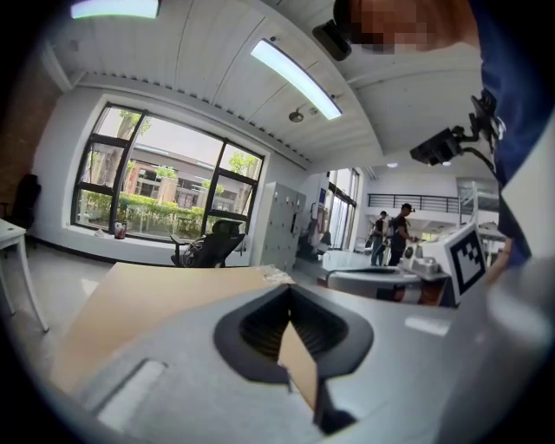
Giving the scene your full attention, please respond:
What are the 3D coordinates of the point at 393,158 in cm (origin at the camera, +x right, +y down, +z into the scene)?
(192.7, -106.2, 173.9)

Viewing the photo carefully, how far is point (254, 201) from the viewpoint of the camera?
2.732 metres

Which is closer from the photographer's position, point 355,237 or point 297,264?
point 297,264

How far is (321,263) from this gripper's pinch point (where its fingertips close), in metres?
3.321

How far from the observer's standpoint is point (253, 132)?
7.100 ft

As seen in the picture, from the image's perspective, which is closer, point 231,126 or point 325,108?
point 325,108

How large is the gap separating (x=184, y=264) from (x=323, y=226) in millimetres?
3025

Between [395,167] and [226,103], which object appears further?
[395,167]

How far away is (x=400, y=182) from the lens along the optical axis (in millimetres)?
4276

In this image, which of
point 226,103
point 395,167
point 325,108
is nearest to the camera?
point 325,108

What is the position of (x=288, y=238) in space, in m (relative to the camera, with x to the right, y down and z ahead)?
(0.112, 0.385, 2.586)

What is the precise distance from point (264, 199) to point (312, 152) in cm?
159.8

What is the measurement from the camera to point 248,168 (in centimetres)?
266.7

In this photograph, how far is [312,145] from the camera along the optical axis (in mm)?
2505

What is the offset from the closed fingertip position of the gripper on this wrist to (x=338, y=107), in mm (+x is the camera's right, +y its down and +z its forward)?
(611, -1289, 1005)

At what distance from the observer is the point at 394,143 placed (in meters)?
1.661

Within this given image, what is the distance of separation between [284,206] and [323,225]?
1.406m

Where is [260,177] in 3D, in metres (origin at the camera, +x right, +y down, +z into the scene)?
(-0.482, -0.907, 2.726)

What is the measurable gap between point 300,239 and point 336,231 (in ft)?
7.088

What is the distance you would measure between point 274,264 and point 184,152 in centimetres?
267.9

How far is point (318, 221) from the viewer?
3296 mm

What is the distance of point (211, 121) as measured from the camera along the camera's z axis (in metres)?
1.736

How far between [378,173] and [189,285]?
6960 millimetres

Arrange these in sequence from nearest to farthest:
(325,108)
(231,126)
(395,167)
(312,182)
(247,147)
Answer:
(325,108) < (231,126) < (247,147) < (312,182) < (395,167)

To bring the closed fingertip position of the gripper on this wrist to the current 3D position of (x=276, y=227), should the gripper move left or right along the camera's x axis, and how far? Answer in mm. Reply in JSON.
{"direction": "left", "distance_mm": 129}

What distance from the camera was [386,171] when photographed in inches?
185.49

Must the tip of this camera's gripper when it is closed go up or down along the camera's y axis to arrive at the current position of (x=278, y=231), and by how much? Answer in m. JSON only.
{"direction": "down", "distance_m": 0.191}
